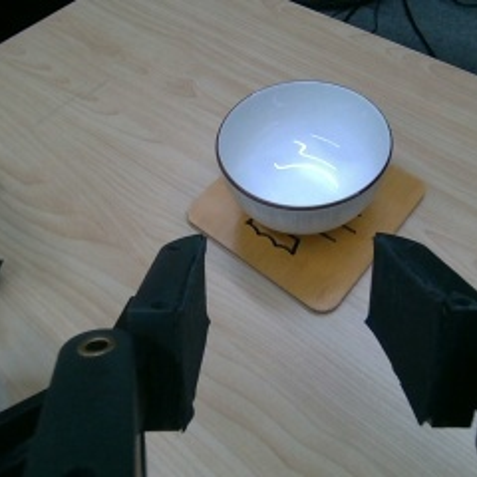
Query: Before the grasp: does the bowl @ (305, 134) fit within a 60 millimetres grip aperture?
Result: no
